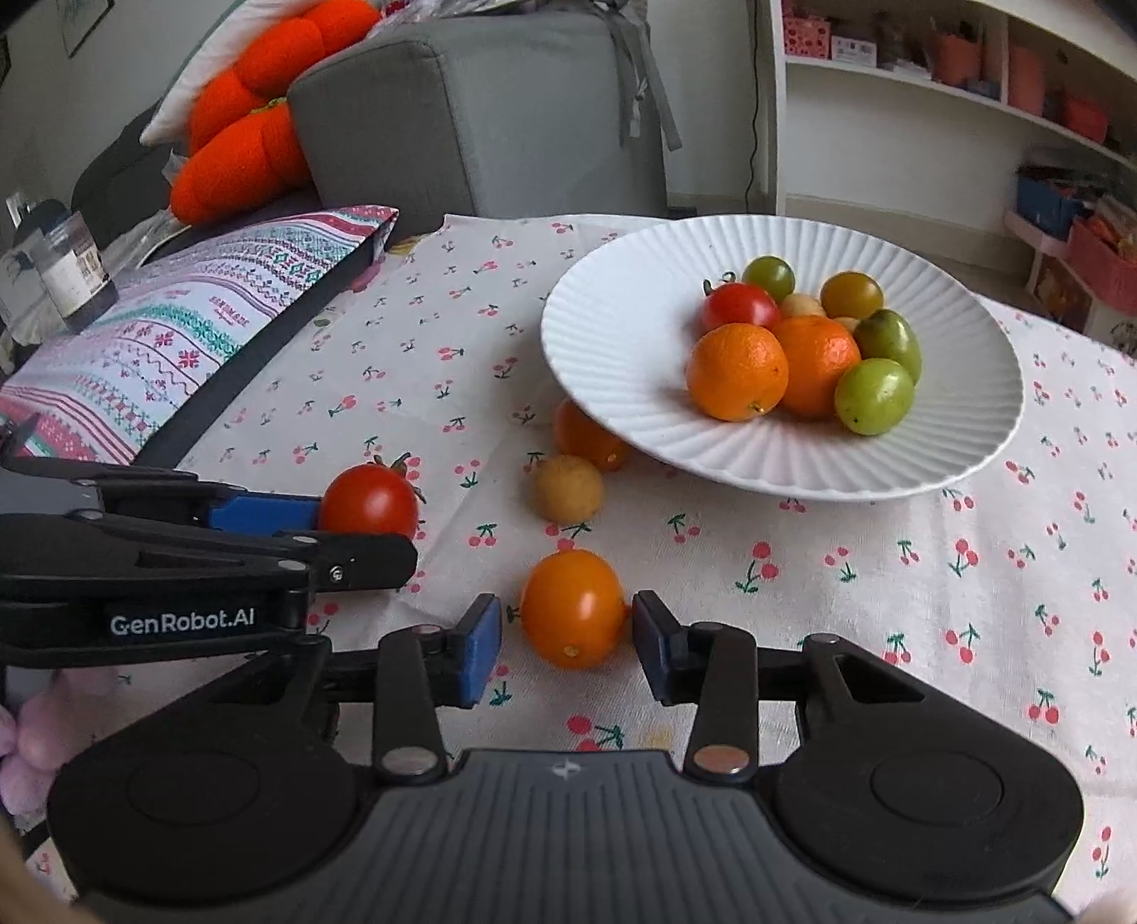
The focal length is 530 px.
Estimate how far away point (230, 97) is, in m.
0.462
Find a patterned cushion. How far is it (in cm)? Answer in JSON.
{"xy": [178, 328], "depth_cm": 28.0}
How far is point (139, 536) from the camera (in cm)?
9.0
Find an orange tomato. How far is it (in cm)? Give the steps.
Position in the image: (573, 608)
Opposite edges: (560, 551), (586, 669)
Apparent span = √((586 − 560)² + (669 − 551)²) = 121 px
Actual span ≈ 3.3 cm
Distance from the camera = focal length × actual span ÷ apparent span = 530 × 3.3 ÷ 121 = 14.5 cm
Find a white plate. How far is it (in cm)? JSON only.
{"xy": [624, 342], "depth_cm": 22.6}
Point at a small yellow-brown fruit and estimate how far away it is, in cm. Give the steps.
Position in the image: (569, 489)
Opposite edges: (531, 491), (604, 491)
Apparent span = 604 − 531 = 73 px
Actual span ≈ 2.6 cm
Distance from the camera = focal length × actual span ÷ apparent span = 530 × 2.6 ÷ 73 = 18.9 cm
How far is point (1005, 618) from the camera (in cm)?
13.7
